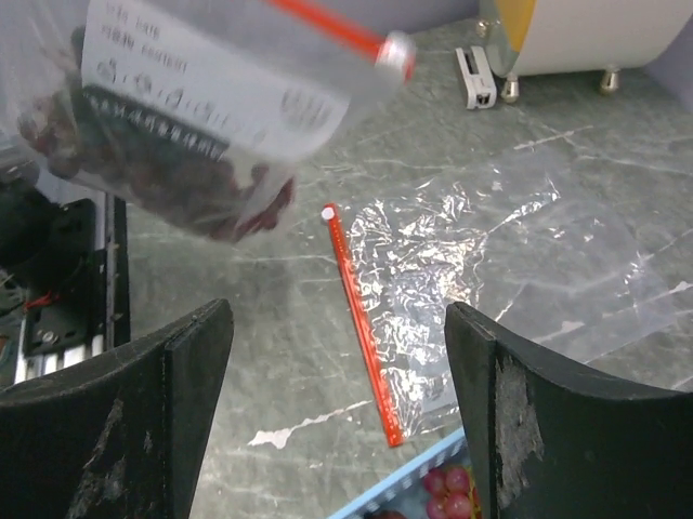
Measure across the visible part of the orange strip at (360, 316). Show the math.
Real size ≈ 26.8 cm
Opposite edges: (328, 203), (397, 446)
Size in pixels = √((397 - 328)² + (446 - 203)²) = 253 px
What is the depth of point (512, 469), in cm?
8.7
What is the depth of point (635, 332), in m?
0.391
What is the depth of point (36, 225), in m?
0.396
